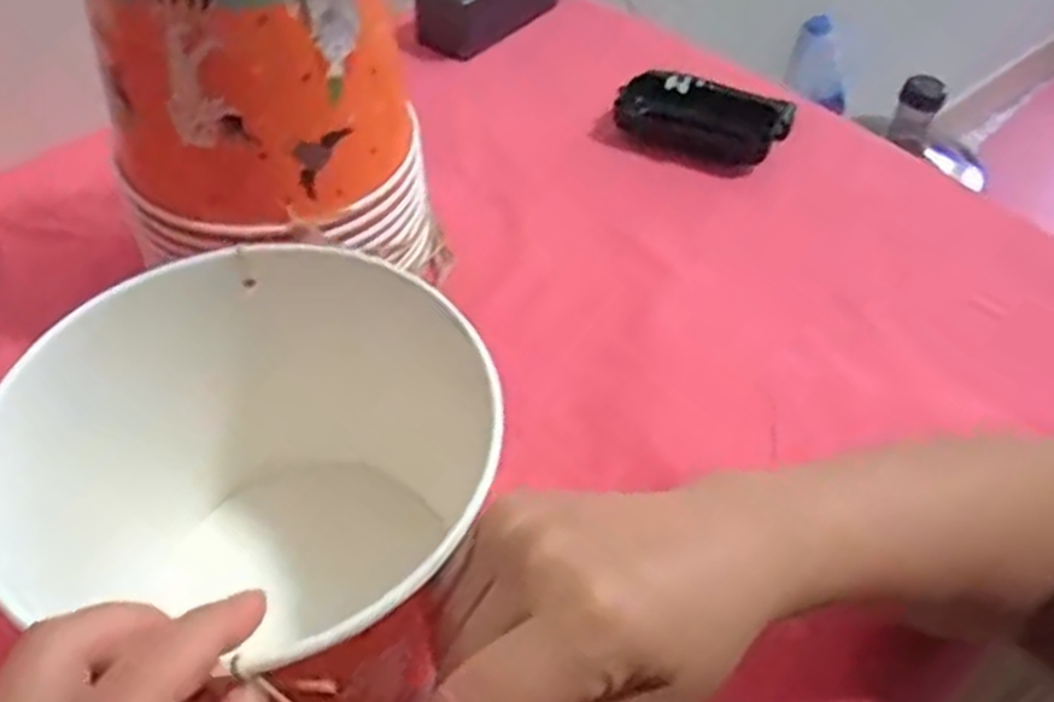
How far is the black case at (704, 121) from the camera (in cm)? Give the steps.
Endpoints: (617, 93), (785, 139)
Physical span ≈ 12.5 cm
Apparent span = √((785 − 617)² + (139 − 93)²) = 174 px
Focal length ≈ 910 px
Distance from the camera = focal length × physical span ÷ apparent span = 910 × 12.5 ÷ 174 = 65.4 cm
